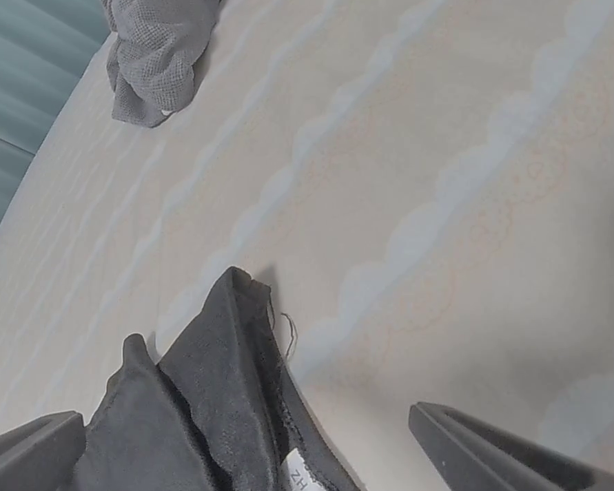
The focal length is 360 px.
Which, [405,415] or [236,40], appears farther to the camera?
[236,40]

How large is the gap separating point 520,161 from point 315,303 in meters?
0.092

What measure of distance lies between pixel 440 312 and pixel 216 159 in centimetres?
17.2

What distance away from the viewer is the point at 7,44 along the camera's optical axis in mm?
967

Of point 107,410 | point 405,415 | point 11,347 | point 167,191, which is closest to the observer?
point 405,415

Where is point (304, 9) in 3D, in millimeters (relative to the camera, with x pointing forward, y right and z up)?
(227, 4, 167)

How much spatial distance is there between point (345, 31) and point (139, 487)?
11.02 inches

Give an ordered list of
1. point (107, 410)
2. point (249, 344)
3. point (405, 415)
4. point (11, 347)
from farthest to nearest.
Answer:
1. point (11, 347)
2. point (107, 410)
3. point (249, 344)
4. point (405, 415)

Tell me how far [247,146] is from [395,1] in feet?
0.396

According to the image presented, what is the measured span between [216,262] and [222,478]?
10.9cm

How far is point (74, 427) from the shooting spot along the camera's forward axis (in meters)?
0.076

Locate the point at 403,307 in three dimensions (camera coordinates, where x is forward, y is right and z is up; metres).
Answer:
(0.124, 0.034, -0.021)

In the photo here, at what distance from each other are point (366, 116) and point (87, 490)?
286 millimetres

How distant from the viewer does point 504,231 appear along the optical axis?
111mm

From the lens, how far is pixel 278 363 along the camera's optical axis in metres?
0.144

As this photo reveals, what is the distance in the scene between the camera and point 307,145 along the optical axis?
17.9 centimetres

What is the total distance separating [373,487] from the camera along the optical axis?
106 mm

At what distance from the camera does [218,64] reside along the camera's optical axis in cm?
27.9

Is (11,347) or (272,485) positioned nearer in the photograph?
(272,485)

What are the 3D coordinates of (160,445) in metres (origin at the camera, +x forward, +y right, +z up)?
(0.151, -0.068, -0.100)

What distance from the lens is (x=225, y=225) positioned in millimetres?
197

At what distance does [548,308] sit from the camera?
0.316 ft

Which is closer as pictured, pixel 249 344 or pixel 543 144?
pixel 543 144
